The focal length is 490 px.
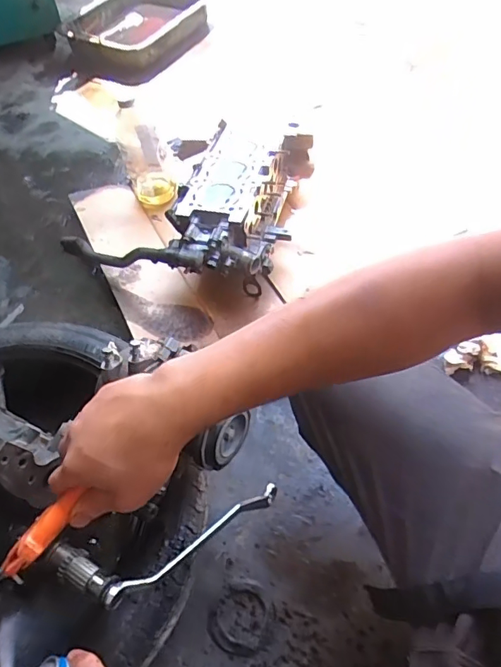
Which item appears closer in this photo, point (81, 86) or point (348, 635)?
point (348, 635)

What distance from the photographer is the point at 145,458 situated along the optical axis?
33.5cm

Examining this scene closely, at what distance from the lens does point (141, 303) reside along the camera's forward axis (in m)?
1.031

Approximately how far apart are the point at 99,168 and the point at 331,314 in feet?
4.115

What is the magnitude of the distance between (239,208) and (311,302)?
0.638 meters

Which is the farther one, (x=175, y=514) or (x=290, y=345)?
(x=175, y=514)

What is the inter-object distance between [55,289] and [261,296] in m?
0.495

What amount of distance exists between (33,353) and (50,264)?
0.405m

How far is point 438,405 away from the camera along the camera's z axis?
0.530 m

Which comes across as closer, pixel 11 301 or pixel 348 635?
pixel 348 635

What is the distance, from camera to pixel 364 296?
1.101 ft

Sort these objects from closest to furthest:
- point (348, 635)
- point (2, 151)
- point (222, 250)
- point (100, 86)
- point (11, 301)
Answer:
point (348, 635) → point (222, 250) → point (11, 301) → point (2, 151) → point (100, 86)

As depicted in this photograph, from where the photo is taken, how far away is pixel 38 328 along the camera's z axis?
879 millimetres

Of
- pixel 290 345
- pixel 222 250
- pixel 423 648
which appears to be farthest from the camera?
pixel 222 250

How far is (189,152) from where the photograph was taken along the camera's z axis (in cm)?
135.4

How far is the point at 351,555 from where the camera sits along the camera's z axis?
0.751 meters

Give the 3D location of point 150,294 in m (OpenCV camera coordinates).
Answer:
(-0.216, -0.084, 1.048)

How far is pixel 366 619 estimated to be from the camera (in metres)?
0.704

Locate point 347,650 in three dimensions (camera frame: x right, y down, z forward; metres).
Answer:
(0.136, 0.447, 0.686)

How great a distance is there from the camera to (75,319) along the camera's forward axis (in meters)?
1.037

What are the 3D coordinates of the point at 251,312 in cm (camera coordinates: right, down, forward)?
(0.3, -4.5, 106.3)

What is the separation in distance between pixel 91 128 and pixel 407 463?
1435 millimetres

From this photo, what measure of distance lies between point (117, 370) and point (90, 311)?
0.431 meters
